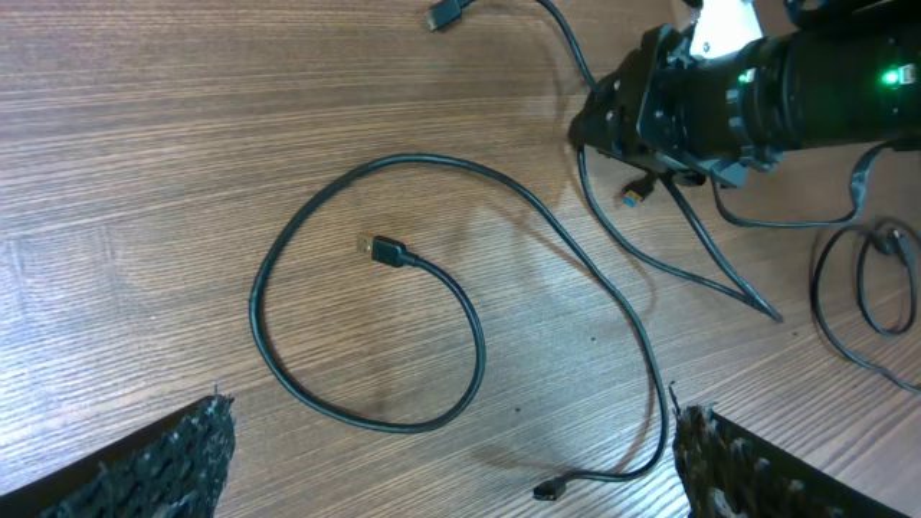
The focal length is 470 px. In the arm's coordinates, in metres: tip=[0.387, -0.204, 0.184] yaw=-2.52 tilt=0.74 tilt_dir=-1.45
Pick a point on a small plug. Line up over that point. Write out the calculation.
Small plug: at (549, 491)
Going straight down, the gripper lands at: (323, 370)
Gap right in the image ≈ 0.143 m
Gap up in the image ≈ -0.077 m
Image right, in the arm's axes = (cos(yaw), sin(yaw)) = (cos(-2.52), sin(-2.52)) = (-0.813, -0.582)
Image up, in the arm's axes = (-sin(yaw), cos(yaw)) = (0.582, -0.813)
Move = gap right · image right + gap up · image up = 0.143 · (-0.813, -0.582) + (-0.077) · (0.582, -0.813) = (-0.161, -0.021) m
New position = tip + move = (0.387, -0.204) + (-0.161, -0.021) = (0.226, -0.225) m
Distance to move = √((-0.161)² + (-0.021)²) = 0.162 m
Lined up to begin with (within 0.02 m)? 0.162 ≥ 0.02, so no
